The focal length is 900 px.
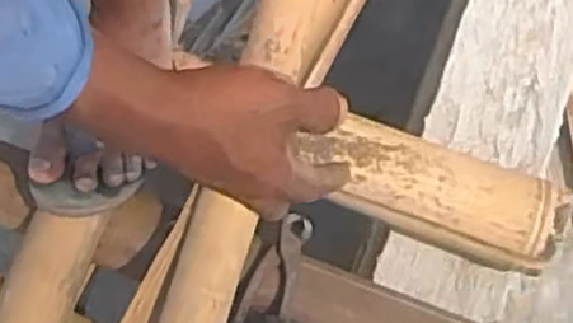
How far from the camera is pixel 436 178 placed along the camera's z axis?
831 mm

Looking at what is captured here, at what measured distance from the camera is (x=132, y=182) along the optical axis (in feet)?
2.519

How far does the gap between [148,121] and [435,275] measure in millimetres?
547

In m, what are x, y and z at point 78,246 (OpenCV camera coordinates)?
(-0.181, 0.074, 0.767)

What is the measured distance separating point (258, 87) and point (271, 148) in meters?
0.033

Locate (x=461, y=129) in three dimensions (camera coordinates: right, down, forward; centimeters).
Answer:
(17.9, -3.3, 94.5)

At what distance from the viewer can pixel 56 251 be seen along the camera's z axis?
76.1 centimetres

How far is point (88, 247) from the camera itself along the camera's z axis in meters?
0.772

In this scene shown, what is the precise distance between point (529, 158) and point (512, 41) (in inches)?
5.01

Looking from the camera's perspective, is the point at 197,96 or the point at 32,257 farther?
the point at 32,257

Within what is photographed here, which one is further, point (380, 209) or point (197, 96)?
point (380, 209)

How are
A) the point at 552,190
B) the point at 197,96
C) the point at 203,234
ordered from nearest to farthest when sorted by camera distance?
the point at 197,96 < the point at 203,234 < the point at 552,190

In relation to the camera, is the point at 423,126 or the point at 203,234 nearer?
the point at 203,234

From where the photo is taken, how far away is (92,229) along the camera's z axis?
0.775 metres

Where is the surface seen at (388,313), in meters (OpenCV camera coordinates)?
(0.088, 0.132, 0.794)

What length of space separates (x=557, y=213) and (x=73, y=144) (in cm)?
43.4

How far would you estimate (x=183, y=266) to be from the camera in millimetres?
743

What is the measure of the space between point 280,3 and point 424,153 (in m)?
0.190

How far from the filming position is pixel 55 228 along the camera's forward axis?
0.766 m

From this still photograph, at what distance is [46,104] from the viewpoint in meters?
0.374

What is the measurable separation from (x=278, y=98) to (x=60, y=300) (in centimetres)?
39.8

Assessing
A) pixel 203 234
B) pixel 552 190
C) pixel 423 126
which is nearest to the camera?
pixel 203 234

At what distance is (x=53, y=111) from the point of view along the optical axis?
37.7 cm
